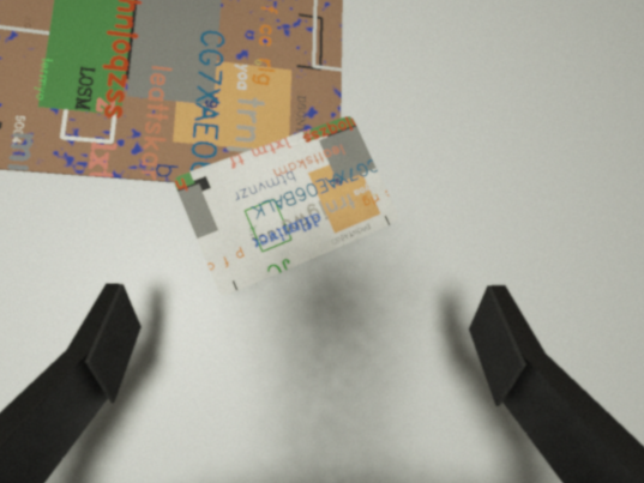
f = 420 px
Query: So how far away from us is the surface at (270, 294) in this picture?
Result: 6.9 in
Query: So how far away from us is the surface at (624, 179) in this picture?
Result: 8.9 in
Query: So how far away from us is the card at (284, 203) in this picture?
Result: 7.1 in
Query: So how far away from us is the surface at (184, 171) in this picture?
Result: 6.8 in
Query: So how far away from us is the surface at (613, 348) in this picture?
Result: 8.2 in
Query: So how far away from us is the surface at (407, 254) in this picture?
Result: 7.6 in
